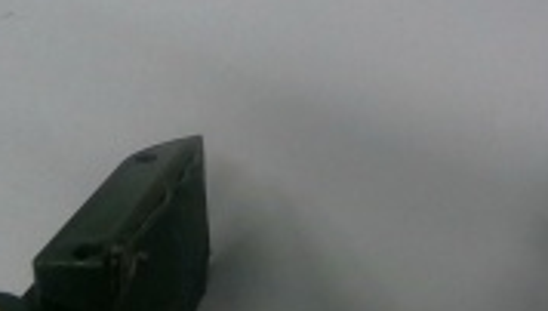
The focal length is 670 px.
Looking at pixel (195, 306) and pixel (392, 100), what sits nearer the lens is pixel (195, 306).
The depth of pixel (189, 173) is 0.086m.
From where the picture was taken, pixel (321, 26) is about 0.135m away.
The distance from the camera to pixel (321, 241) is 0.113m.
